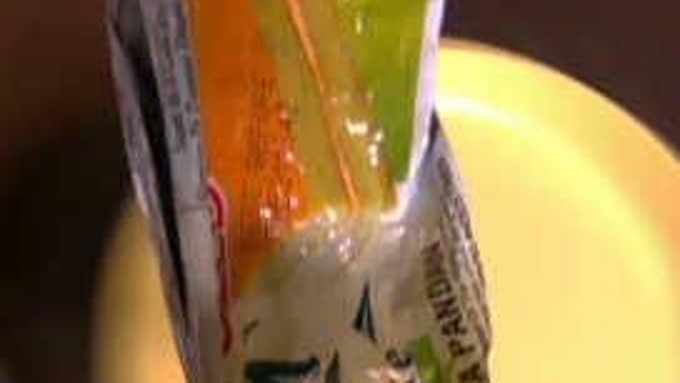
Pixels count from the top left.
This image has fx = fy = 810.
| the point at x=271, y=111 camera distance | 9 cm |
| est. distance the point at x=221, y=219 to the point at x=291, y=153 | 1 cm |
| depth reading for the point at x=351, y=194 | 10 cm |
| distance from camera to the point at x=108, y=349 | 25 cm |
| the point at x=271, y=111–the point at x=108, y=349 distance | 18 cm |
